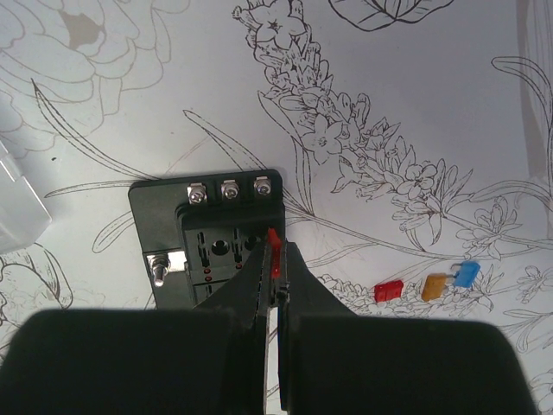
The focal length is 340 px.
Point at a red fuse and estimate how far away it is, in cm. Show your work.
Pixel: (386, 291)
Edges: (375, 294), (401, 288)
Span in pixels = sqrt((401 - 375)^2 + (294 - 288)^2) = 27 px
Actual span ≈ 1.8 cm
Distance = focal length * actual span / span in pixels = 340 * 1.8 / 27 = 22.7 cm
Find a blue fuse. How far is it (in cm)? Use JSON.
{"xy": [467, 272], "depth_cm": 22.5}
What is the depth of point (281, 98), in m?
0.150
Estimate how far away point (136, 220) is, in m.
0.158
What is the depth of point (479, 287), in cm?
24.0
